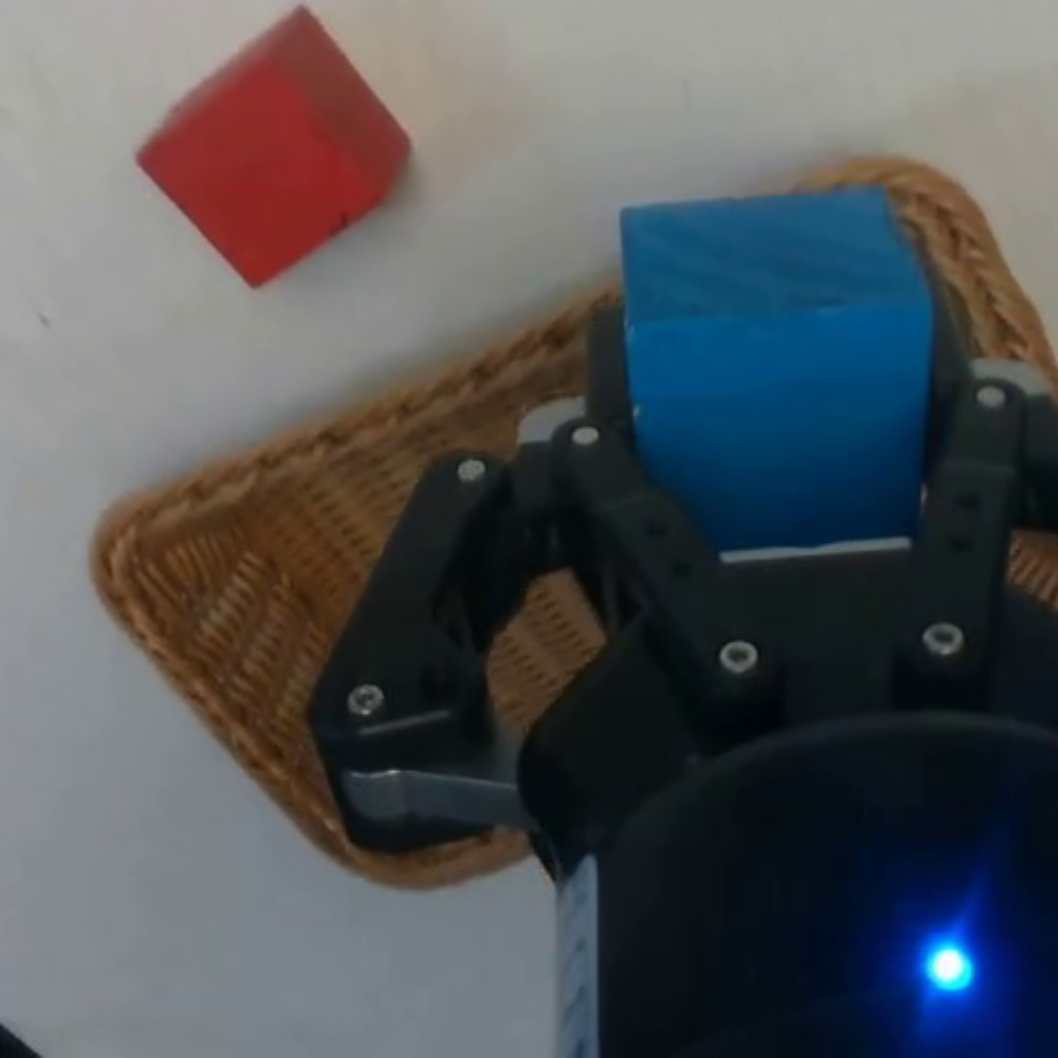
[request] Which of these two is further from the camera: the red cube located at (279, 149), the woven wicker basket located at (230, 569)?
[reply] woven wicker basket
